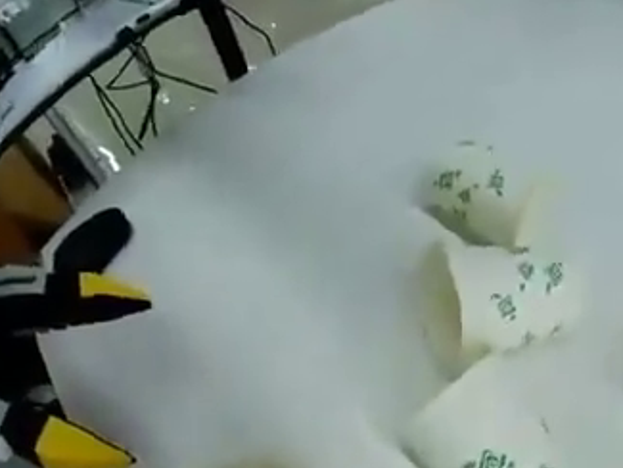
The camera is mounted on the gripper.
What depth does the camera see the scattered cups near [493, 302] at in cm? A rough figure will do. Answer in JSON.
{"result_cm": 18}

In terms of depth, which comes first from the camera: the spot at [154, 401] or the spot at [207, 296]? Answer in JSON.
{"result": "spot at [154, 401]"}

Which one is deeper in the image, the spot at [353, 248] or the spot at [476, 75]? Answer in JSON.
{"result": "spot at [476, 75]"}

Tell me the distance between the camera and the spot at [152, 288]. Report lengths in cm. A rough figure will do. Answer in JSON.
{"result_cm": 33}

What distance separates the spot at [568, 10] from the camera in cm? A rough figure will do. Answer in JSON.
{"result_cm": 53}

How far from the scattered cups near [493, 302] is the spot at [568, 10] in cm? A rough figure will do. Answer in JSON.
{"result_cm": 67}

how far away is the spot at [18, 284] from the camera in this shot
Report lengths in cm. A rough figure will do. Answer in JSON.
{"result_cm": 20}

